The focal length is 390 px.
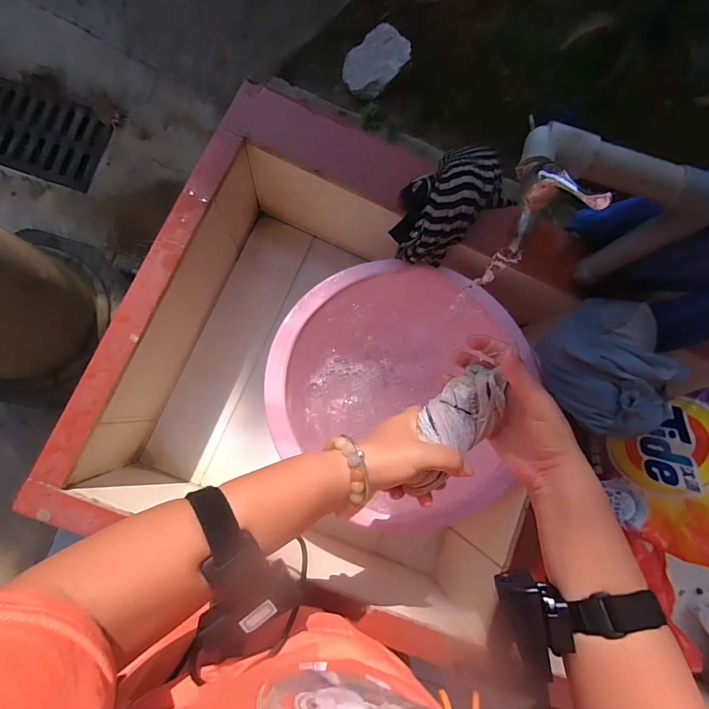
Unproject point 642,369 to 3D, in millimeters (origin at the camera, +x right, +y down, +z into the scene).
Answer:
(323, 17, 442)

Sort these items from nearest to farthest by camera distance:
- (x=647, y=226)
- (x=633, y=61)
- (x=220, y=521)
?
(x=220, y=521) < (x=647, y=226) < (x=633, y=61)

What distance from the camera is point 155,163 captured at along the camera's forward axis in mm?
1392

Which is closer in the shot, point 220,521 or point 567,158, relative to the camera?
point 220,521

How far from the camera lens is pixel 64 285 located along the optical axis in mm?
815

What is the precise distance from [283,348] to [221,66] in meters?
1.384

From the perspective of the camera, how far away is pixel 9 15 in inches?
52.08

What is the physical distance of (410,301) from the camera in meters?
0.526

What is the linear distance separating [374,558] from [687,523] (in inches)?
16.78

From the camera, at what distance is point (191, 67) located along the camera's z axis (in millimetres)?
1369

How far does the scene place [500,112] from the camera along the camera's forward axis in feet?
4.645

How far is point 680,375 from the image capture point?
1.502 feet

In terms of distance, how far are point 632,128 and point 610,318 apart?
1.460 metres

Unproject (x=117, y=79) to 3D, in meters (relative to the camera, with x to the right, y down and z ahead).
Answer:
(-0.819, -0.949, 1.361)

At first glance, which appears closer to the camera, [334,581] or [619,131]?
[334,581]

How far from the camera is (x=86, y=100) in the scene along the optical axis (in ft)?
4.466

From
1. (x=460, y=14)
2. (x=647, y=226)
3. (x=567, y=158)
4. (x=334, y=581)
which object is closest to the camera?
(x=567, y=158)

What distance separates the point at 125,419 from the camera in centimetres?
50.6

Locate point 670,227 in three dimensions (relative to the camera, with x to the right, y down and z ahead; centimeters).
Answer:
(31.0, -12.5, 38.6)

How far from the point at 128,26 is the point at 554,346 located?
1726 mm

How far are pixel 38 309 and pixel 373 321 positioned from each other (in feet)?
2.246

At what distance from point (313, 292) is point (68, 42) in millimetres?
1576

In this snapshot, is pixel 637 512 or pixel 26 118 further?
pixel 26 118
